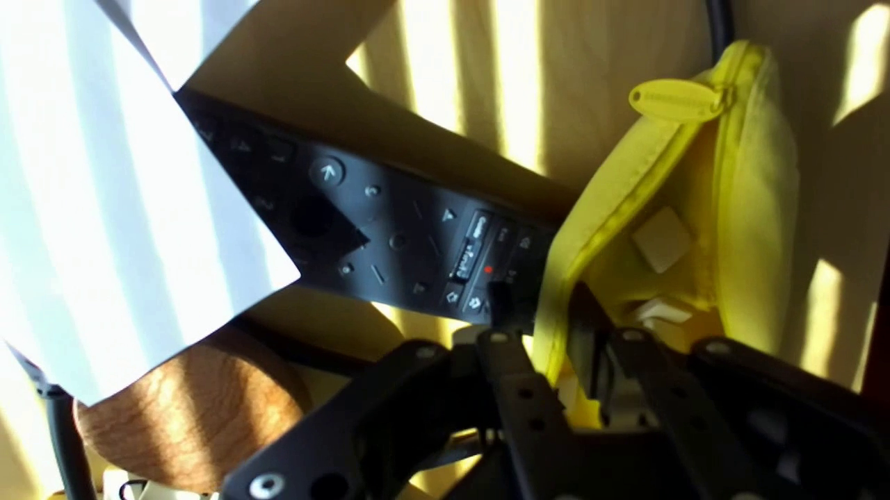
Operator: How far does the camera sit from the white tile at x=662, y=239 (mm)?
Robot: 172
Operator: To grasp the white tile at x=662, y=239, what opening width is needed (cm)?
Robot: 1.7
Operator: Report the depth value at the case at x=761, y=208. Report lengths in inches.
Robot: 6.2
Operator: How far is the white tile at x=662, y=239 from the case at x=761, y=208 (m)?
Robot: 0.029
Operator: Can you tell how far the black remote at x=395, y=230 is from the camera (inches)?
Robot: 6.2
